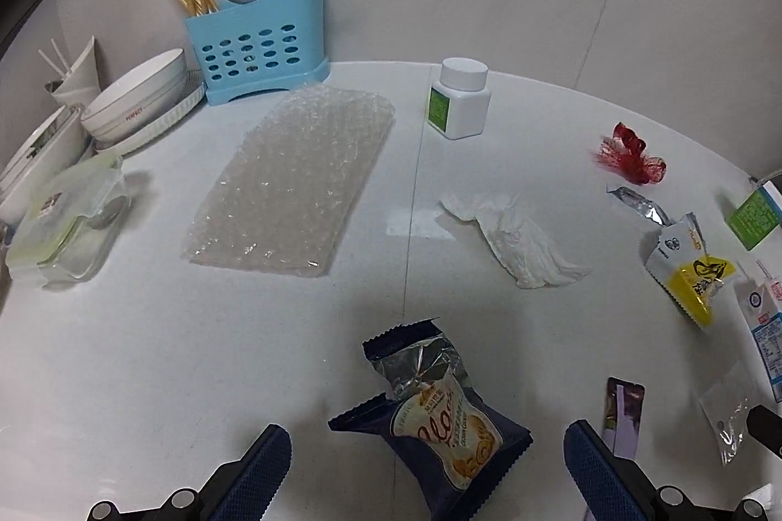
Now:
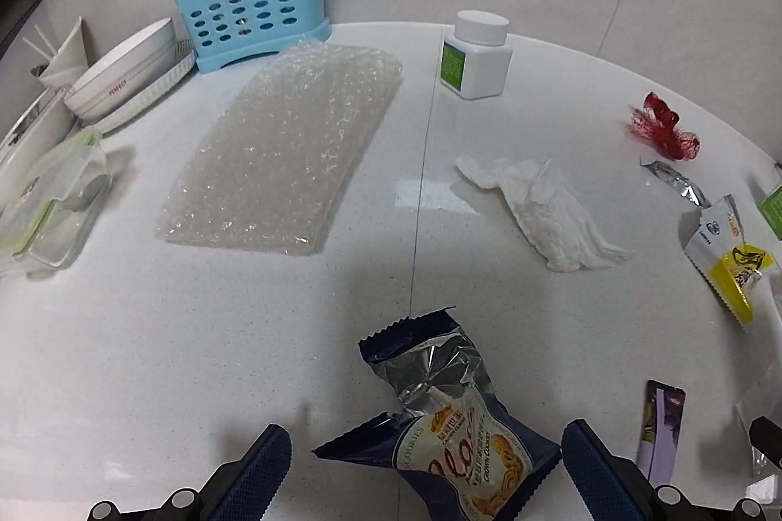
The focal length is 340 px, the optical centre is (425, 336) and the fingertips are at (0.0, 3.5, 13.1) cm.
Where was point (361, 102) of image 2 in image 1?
[360, 144]
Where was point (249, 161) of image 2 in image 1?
[265, 194]
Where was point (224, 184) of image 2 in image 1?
[244, 213]
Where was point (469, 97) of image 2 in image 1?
[453, 137]
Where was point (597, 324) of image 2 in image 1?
[561, 331]
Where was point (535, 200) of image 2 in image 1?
[504, 229]
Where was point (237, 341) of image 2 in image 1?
[256, 347]
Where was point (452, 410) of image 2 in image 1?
[435, 388]
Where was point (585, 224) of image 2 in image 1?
[547, 248]
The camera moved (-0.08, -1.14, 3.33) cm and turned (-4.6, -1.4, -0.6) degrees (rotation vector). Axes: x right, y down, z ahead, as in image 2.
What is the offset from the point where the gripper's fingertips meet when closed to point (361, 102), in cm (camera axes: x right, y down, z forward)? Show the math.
Same point in image 1: (360, 144)
Lens distortion: too large to triangulate
Estimated depth ≈ 17.9 cm
Right of the camera ≈ -4.1 cm
Down from the camera ≈ -15.1 cm
Offset = (right, down, depth) - fingertips = (-4.1, -15.1, 17.9) - (0.0, 3.5, 13.1) = (-4.1, -18.6, 4.8) cm
Between the fingers? no
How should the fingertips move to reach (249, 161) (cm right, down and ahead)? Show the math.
Same point in image 1: (265, 194)
Lens distortion: too large to triangulate
Estimated depth ≈ 15.7 cm
Right of the camera ≈ -10.1 cm
Down from the camera ≈ -10.0 cm
Offset = (right, down, depth) - fingertips = (-10.1, -10.0, 15.7) - (0.0, 3.5, 13.1) = (-10.1, -13.5, 2.6) cm
Between the fingers? no
